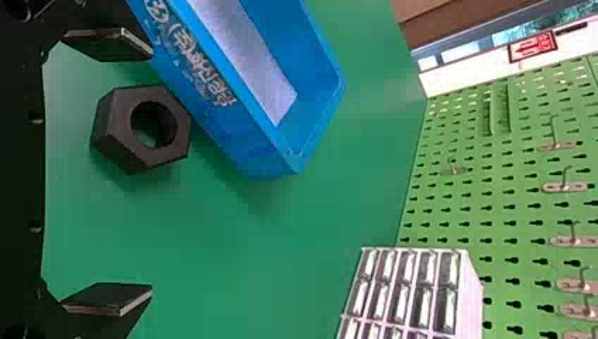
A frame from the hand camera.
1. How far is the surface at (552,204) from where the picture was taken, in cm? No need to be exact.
70 centimeters
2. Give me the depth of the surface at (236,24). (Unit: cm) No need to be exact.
48 centimeters
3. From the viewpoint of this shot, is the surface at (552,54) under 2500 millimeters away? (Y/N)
Y
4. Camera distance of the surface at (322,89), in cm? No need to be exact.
55 centimeters
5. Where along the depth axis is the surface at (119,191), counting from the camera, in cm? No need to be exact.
33 centimeters
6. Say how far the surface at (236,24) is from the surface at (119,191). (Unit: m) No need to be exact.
0.31 meters
